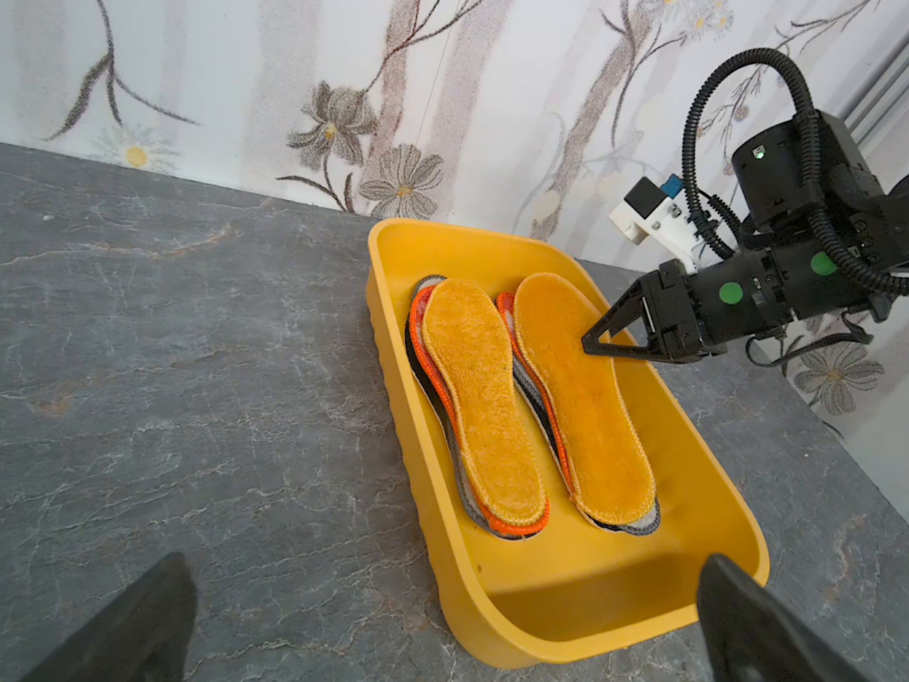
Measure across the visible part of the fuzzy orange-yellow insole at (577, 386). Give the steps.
Physical span ≈ 22.2 cm
Endpoints: (541, 274), (623, 524)
Span in pixels = sqrt((623 - 541)^2 + (524 - 274)^2) = 263 px
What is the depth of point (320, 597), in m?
0.277
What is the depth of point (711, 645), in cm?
8.6
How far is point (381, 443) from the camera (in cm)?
36.5
